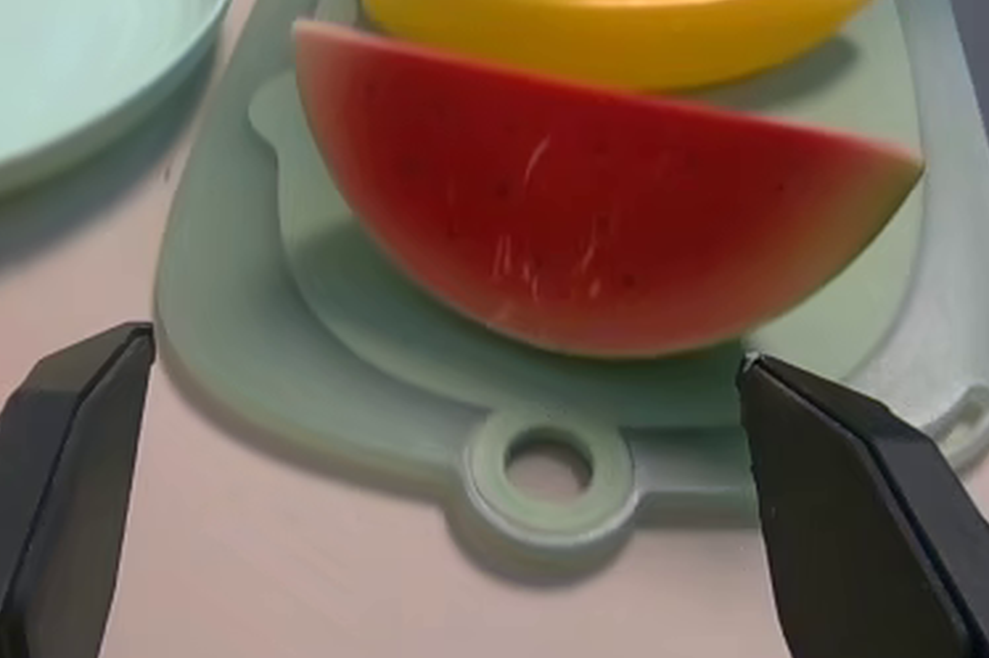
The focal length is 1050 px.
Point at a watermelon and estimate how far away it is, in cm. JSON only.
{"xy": [591, 223], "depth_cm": 20.7}
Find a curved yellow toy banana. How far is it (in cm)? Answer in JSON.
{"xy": [725, 19], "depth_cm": 28.1}
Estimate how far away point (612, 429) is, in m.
0.218
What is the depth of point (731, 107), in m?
0.286
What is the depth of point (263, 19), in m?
0.331
